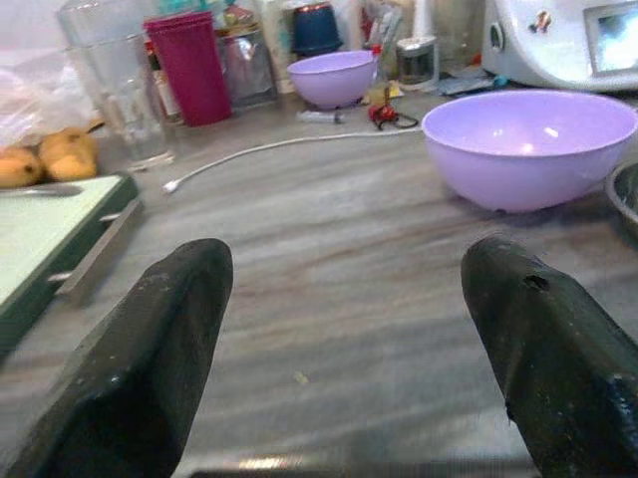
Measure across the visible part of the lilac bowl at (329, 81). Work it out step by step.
Actual span ≈ 11.6 cm
Endpoints: (295, 88), (375, 72)
Apparent span = √((375 - 295)² + (88 - 72)²) = 82 px
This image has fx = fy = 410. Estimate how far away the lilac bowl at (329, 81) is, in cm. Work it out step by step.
Depth = focal length · actual span / apparent span = 410 · 11.6 / 82 = 58.0 cm
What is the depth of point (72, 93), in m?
0.47
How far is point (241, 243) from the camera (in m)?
0.31
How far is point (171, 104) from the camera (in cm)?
64.0
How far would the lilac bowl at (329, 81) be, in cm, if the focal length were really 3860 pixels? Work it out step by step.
Depth = focal length · actual span / apparent span = 3860 · 11.6 / 82 = 546.0 cm
